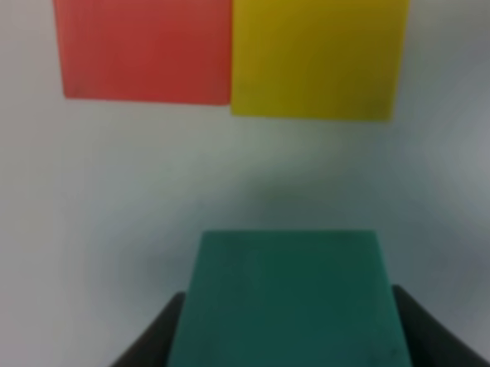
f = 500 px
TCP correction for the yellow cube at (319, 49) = right by 0.4 inches, then up by 2.3 inches
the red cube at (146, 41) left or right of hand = left
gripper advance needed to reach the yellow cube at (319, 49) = 1.1 inches
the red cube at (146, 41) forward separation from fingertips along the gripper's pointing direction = 1.1 inches
